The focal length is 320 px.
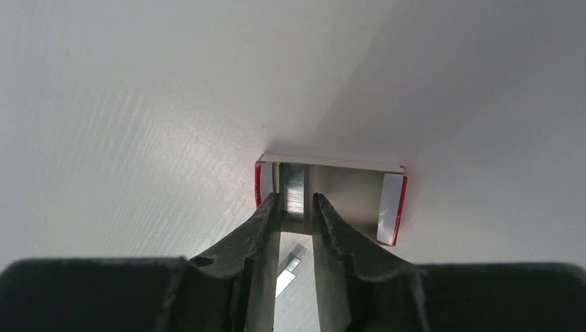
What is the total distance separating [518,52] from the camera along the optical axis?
11.2cm

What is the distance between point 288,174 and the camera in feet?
0.48

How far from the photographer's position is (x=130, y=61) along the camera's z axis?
0.503 feet

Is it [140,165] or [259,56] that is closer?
[259,56]

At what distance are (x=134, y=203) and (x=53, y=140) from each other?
0.06 meters

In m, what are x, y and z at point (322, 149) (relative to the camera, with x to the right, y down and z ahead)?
(0.014, -0.008, 0.147)

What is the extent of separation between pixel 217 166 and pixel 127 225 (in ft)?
0.27

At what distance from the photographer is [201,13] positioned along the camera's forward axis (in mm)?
135

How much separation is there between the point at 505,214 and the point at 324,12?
11.7 centimetres

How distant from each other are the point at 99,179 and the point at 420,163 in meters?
0.18

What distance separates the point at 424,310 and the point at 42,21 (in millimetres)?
205

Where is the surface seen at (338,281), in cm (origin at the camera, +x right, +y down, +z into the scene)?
(0.9, 2.2, 6.1)

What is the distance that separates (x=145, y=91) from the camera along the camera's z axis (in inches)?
6.20

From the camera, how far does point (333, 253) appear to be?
78 mm

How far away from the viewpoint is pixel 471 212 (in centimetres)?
14.1

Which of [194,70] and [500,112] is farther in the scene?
[194,70]

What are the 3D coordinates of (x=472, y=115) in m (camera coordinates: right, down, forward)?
(0.073, -0.021, 0.125)

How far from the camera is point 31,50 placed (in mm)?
165

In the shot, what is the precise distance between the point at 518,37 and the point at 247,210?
142 millimetres

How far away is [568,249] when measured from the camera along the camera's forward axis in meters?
0.14

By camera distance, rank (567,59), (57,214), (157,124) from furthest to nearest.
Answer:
(57,214)
(157,124)
(567,59)

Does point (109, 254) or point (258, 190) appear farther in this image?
point (109, 254)

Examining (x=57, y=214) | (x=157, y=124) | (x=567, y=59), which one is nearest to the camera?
(x=567, y=59)
